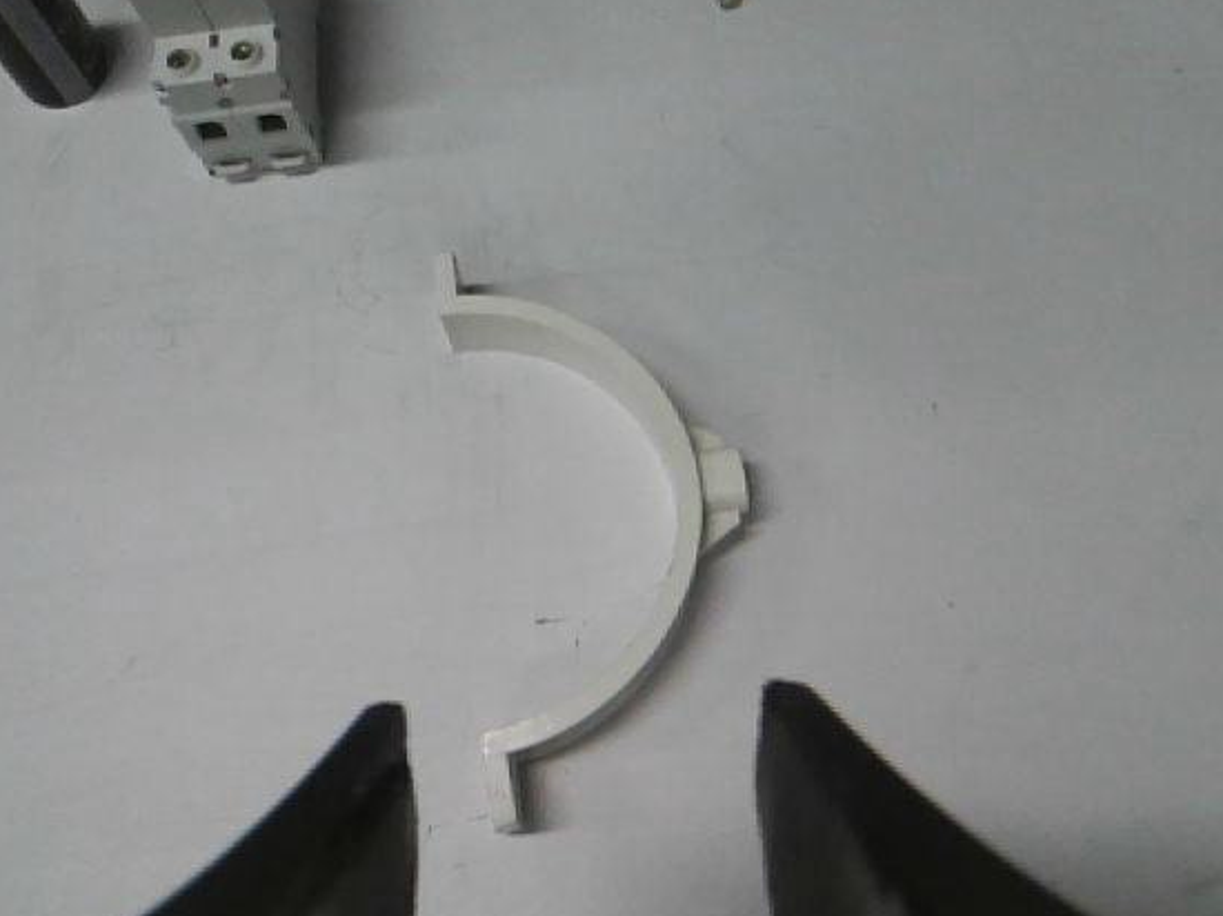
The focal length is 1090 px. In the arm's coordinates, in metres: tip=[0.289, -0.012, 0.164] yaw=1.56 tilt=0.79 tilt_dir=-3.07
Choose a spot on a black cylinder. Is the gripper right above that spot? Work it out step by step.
Black cylinder: at (21, 14)
Going straight down, the gripper lands at: (657, 888)
Error right in the image ≈ -0.169 m
Error up in the image ≈ 0.234 m
Image right, in the arm's axes = (cos(yaw), sin(yaw)) = (cos(1.56), sin(1.56)) = (0.011, 1.000)
Image up, in the arm's axes = (-sin(yaw), cos(yaw)) = (-1.000, 0.011)
Move = error right × image right + error up × image up = -0.169 × (0.011, 1.000) + 0.234 × (-1.000, 0.011) = (-0.236, -0.166) m
Goal = tip + move = (0.289, -0.012) + (-0.236, -0.166) = (0.053, -0.178) m
Length of the move = √((-0.236)² + (-0.166)²) = 0.289 m
Lined up (within 0.02 m)? 0.289 ≥ 0.02, so no
